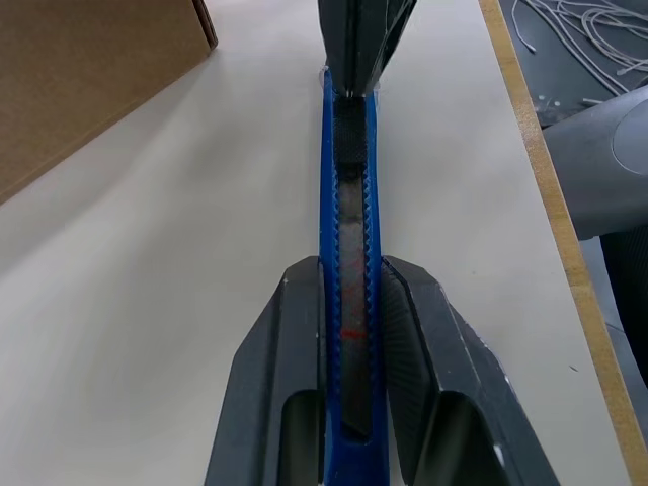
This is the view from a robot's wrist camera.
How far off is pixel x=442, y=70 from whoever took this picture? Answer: Approximately 5.8 inches.
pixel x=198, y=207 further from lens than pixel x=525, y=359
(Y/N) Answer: Y
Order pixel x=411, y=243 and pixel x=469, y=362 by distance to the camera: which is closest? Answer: Pixel x=469, y=362 is nearer the lens.
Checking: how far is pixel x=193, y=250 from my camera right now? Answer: 4.7 inches.
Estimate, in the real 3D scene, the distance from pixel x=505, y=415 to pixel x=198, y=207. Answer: Estimated: 4.0 inches.
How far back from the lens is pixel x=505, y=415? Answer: The camera is 2.2 inches from pixel x=505, y=415.
